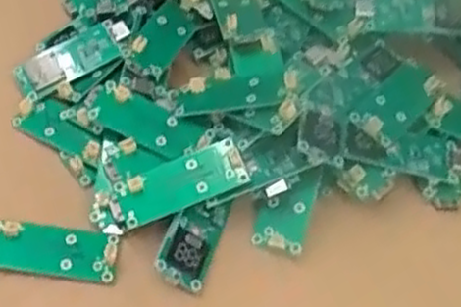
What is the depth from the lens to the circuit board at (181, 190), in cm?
29.0
